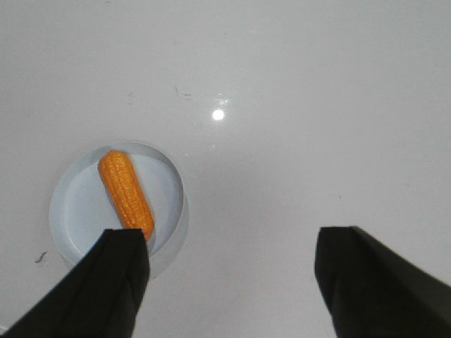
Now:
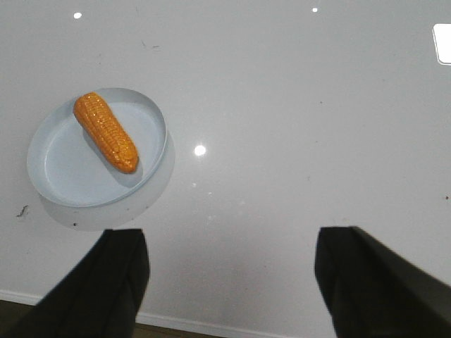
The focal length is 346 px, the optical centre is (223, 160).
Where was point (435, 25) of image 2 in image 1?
out of view
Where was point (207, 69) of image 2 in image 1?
[234, 133]
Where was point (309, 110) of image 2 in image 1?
[326, 205]
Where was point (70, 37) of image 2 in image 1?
[103, 66]
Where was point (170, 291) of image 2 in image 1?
out of view
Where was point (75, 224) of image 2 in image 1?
hidden
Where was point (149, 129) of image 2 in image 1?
[168, 193]
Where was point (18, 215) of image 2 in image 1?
[37, 261]
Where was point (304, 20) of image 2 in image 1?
[341, 93]
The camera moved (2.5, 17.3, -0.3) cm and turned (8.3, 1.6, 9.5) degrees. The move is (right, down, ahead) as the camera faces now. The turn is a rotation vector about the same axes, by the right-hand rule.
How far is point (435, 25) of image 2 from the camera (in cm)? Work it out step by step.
In image 1: out of view, so can't triangulate
Estimated depth ≈ 52.5 cm
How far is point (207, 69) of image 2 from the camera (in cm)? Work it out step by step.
In image 1: (234, 133)
Lens distortion: small
Without the rotation = (234, 133) rotated by (-8.3, -1.6, -9.5) degrees = (224, 182)
Shift in y = 182 − 69 = 113 px
Pixels from centre = 182 − 160 = 22 px
Depth = (focal length × move down − pixels from centre × move ahead) / shift = (346 × 17.3 − 22 × (-0.3)) / 113 = (5985.8 − (-6.6)) / 113 = 5992.4 / 113 = 53.0 cm
